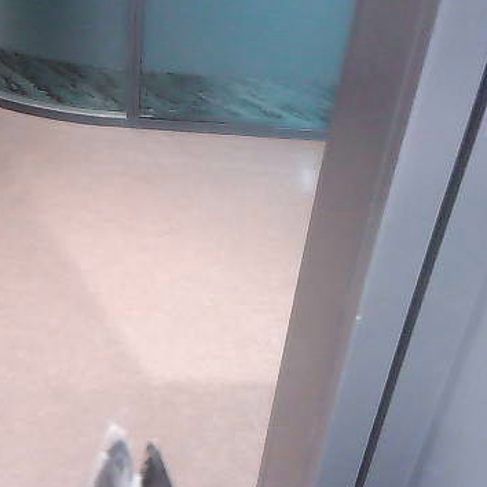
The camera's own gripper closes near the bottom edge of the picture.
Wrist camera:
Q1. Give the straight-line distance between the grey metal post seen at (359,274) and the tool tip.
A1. Approximately 7.8 inches

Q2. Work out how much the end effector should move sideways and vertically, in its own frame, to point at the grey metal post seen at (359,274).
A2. Right 3.2 inches and down 3.0 inches

